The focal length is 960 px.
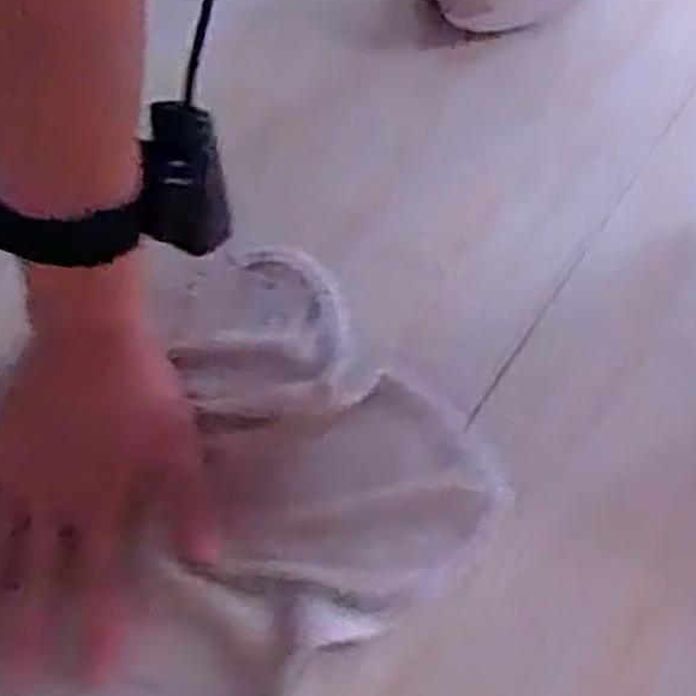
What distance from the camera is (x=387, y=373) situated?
53.0cm

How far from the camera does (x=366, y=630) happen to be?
0.472 m

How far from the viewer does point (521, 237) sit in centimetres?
56.4

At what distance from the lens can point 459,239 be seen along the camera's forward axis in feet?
1.852

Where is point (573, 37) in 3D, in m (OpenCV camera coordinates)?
(0.149, -0.204, 0.620)

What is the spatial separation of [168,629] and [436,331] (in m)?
0.211

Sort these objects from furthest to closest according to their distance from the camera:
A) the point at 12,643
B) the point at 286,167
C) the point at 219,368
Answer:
the point at 286,167 > the point at 219,368 > the point at 12,643

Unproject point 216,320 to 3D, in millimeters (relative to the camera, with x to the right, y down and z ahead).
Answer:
(-73, -16, 545)

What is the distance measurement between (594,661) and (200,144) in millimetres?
320

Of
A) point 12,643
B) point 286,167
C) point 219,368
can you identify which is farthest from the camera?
point 286,167

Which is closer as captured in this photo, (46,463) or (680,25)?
(46,463)

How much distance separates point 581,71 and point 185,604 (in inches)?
15.94

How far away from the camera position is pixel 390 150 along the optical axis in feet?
1.947

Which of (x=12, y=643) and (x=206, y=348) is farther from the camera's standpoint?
(x=206, y=348)

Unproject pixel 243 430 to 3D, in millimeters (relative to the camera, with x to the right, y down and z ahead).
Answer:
(-55, 44, 518)

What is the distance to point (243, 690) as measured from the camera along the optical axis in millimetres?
463

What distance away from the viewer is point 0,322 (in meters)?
0.654

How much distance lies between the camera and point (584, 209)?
0.572m

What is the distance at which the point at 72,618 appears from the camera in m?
0.488

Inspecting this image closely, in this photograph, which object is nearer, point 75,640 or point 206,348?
point 75,640

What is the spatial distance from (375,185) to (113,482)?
23.1cm

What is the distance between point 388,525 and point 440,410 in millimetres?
70

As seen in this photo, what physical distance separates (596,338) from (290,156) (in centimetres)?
21.8
